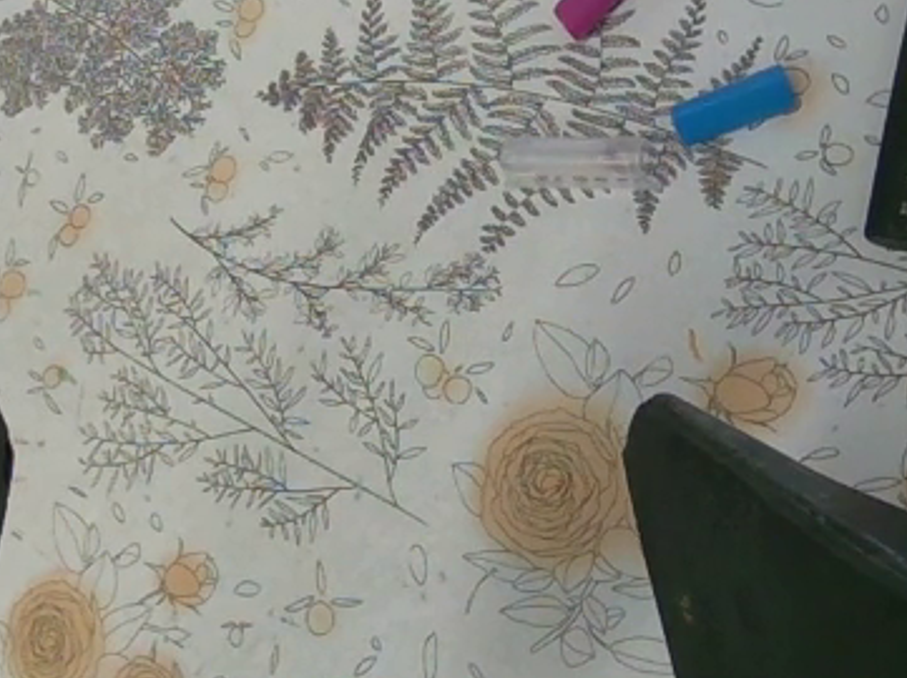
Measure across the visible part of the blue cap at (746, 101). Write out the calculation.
Actual span ≈ 3.0 cm
Edge pixels: (678, 128), (790, 85)
Span in the image = √((790 − 678)² + (128 − 85)²) = 120 px
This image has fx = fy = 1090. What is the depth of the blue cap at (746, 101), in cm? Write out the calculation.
Depth = focal length × actual span / span in the image = 1090 × 3.0 / 120 = 27.2 cm
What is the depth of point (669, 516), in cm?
13.2
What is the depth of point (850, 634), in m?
0.09
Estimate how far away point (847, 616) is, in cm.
8.7
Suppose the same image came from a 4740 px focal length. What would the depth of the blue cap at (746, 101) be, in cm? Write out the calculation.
Depth = focal length × actual span / span in the image = 4740 × 3.0 / 120 = 118.5 cm
